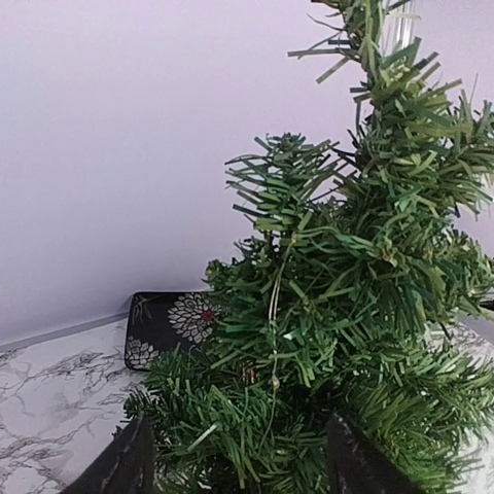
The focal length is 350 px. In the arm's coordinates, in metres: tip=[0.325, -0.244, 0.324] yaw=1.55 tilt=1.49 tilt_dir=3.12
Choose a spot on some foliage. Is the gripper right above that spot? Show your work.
Foliage: at (354, 288)
Where the gripper would land: below the image
Offset right in the image ~ 0.030 m
Offset up in the image ~ 0.029 m
Image right, in the arm's axes = (cos(yaw), sin(yaw)) = (cos(1.55), sin(1.55)) = (0.021, 1.000)
Image up, in the arm's axes = (-sin(yaw), cos(yaw)) = (-1.000, 0.021)
Move = offset right * image right + offset up * image up = 0.030 * (0.021, 1.000) + 0.029 * (-1.000, 0.021) = (-0.028, 0.031) m
Goal = tip + move = (0.325, -0.244) + (-0.028, 0.031) = (0.297, -0.213) m
Length of the move = sqrt((-0.028)**2 + 0.031**2) = 0.042 m
Lined up (within 0.02 m)? 0.042 >= 0.02, so no
